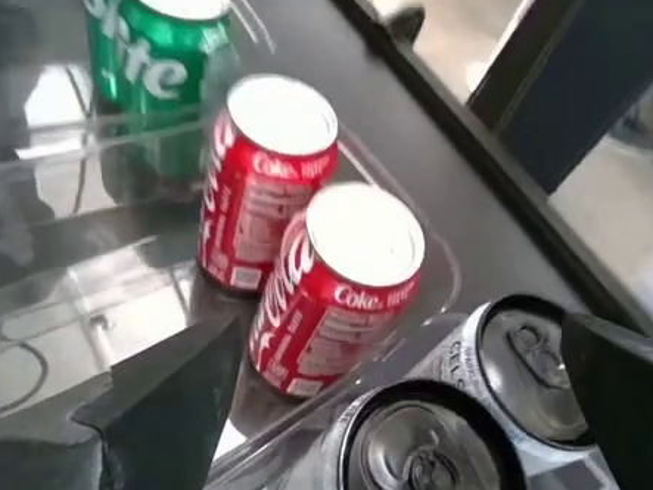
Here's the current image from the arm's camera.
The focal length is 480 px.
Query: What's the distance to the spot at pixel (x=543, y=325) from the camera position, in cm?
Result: About 16.6 centimeters.
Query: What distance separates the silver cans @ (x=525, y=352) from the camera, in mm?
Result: It's roughly 157 millimeters from the lens.
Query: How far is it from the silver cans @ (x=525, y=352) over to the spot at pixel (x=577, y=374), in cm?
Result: roughly 6.6 centimeters
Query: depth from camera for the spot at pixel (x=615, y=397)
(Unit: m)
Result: 0.082 meters or so.
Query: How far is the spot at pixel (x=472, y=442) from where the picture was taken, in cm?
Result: Roughly 13.1 centimeters from the viewpoint.
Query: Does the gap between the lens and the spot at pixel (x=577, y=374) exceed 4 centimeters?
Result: yes
